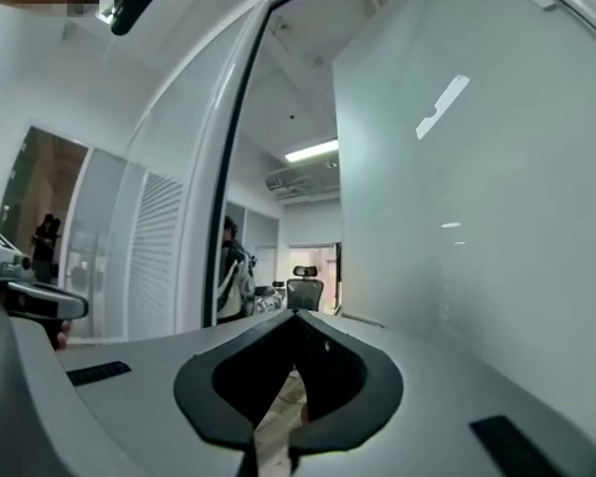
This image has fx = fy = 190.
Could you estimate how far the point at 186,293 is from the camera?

Around 31.7 cm.

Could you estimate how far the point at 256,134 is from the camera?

Around 295.6 cm.

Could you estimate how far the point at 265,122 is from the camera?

Around 268.1 cm.

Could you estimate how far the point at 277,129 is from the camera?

Around 285.7 cm.

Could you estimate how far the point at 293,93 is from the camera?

Around 214.4 cm.

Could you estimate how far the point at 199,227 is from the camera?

Around 33.6 cm.

